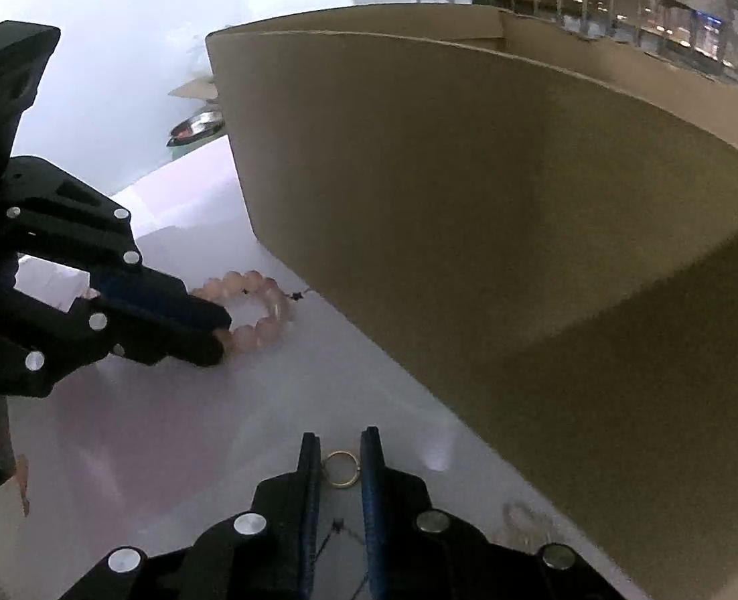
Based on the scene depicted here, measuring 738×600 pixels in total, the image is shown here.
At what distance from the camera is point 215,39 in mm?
148

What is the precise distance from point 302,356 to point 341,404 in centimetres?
3.0

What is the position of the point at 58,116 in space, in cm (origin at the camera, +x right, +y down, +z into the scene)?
(-107.7, -70.3, 105.6)

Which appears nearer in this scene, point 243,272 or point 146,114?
point 243,272

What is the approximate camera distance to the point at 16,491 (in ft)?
0.41

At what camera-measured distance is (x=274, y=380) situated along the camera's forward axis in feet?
0.55

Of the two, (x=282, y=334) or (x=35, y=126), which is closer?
(x=282, y=334)

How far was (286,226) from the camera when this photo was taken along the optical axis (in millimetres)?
195

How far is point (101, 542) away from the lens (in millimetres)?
113

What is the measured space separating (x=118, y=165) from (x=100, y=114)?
0.23m

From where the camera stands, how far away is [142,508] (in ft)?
0.41

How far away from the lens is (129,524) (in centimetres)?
12.0

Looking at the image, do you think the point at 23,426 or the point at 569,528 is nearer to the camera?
the point at 569,528

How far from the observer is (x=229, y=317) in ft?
0.60

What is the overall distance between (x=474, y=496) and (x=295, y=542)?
0.08 m

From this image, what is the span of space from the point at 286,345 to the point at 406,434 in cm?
6.8

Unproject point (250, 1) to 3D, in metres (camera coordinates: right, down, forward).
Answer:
(-0.424, -1.186, 1.254)
